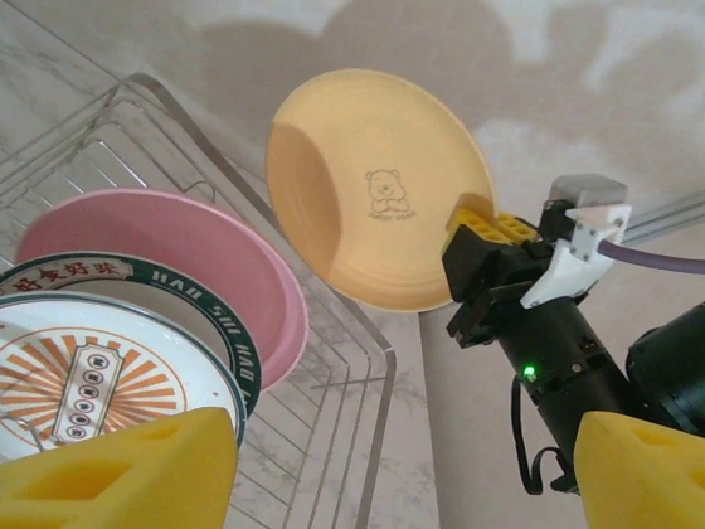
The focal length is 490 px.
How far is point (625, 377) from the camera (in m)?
0.292
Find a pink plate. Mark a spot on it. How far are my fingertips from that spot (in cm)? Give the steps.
Where the fingertips would meet: pixel (406, 436), depth ~ 9.5 cm
Pink plate: pixel (174, 231), depth ~ 31.2 cm
Ahead = object depth - fingertip depth = 31.2 - 9.5 = 21.7 cm
Right of the fingertips ~ -14.5 cm
Down from the fingertips ~ -6.2 cm
Distance = sqrt(ahead**2 + right**2 + down**2) = sqrt(21.7**2 + (-14.5)**2 + (-6.2)**2) = 26.8 cm
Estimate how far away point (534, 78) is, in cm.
55.0
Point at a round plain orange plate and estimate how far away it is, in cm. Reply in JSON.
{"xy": [373, 164], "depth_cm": 39.1}
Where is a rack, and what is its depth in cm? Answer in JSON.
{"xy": [297, 518], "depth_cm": 53.5}
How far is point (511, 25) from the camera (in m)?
0.489
